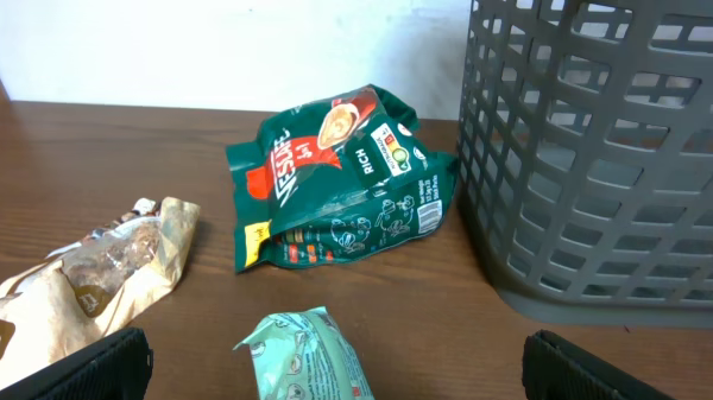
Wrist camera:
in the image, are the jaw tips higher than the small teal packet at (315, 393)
Yes.

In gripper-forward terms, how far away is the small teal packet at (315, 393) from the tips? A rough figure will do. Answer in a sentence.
The fingertips would draw even with the small teal packet at (315, 393) after a forward move of 7 cm.

